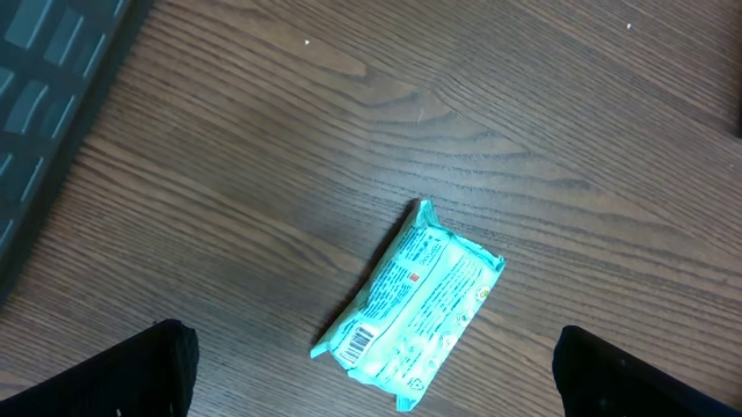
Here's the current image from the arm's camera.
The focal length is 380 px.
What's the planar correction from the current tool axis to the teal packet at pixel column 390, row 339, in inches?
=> right by 0.5 inches, down by 4.4 inches
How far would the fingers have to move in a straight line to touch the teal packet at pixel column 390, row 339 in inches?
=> 6.3 inches
